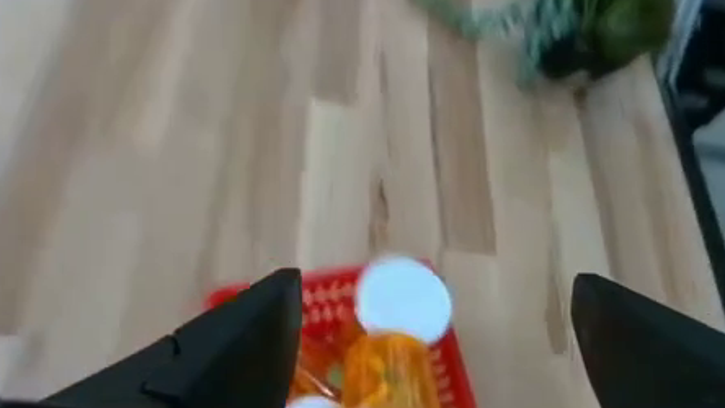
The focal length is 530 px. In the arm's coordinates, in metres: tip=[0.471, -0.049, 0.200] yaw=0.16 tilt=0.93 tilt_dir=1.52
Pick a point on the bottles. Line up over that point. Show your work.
Bottles: at (386, 384)
Where the gripper would land: (350, 402)
Error right in the picture ≈ 0.012 m
Error up in the picture ≈ 0.006 m
Picture right, in the arm's axes = (cos(yaw), sin(yaw)) = (cos(0.16), sin(0.16)) = (0.987, 0.159)
Picture up, in the arm's axes = (-sin(yaw), cos(yaw)) = (-0.159, 0.987)
Move = error right × picture right + error up × picture up = 0.012 × (0.987, 0.159) + 0.006 × (-0.159, 0.987) = (0.011, 0.008) m
Target = tip + move = (0.471, -0.049) + (0.011, 0.008) = (0.482, -0.041) m
Length of the move = √(0.011² + 0.008²) = 0.014 m
Lined up to begin with (within 0.02 m)? 0.014 < 0.02, so yes
